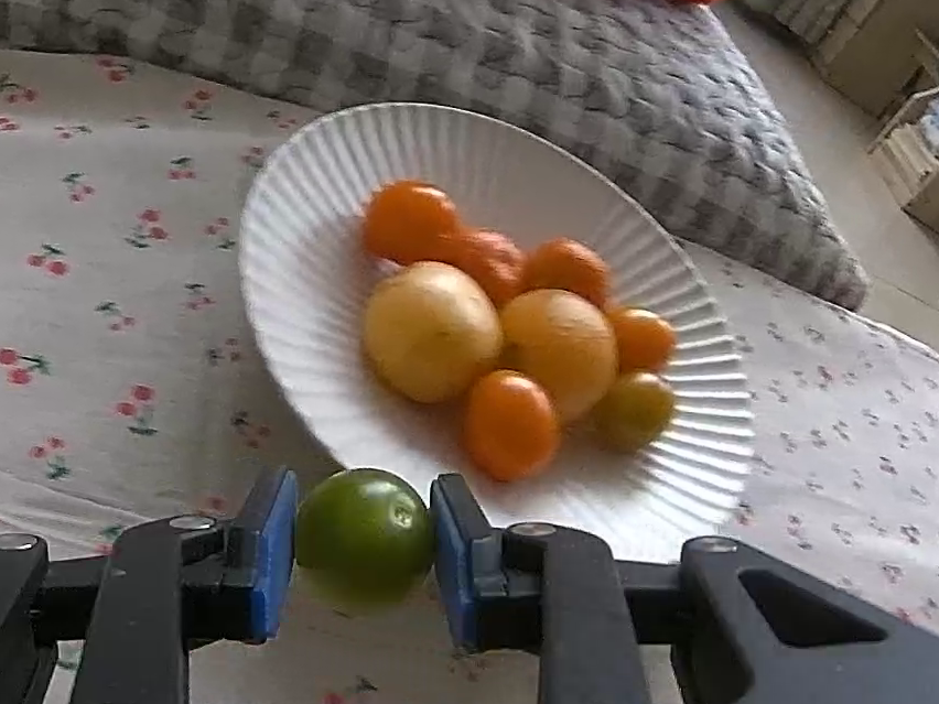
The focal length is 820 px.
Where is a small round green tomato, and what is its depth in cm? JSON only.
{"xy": [365, 542], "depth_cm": 13.6}
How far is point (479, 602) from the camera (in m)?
0.10
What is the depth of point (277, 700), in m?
0.21
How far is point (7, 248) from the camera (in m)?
0.27
